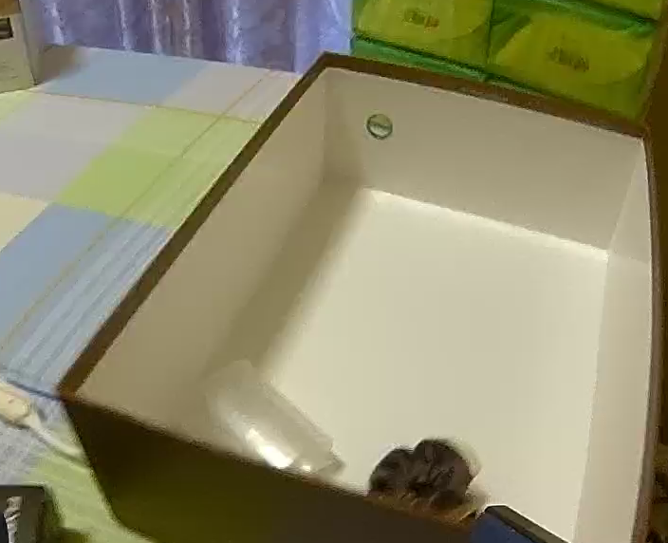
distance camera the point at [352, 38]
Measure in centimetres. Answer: 63 centimetres.
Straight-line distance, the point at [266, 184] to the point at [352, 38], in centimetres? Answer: 24 centimetres.
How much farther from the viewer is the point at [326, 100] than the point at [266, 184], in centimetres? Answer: 8 centimetres.
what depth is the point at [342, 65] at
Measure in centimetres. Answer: 52 centimetres.
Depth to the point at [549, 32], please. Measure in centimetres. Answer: 53 centimetres.
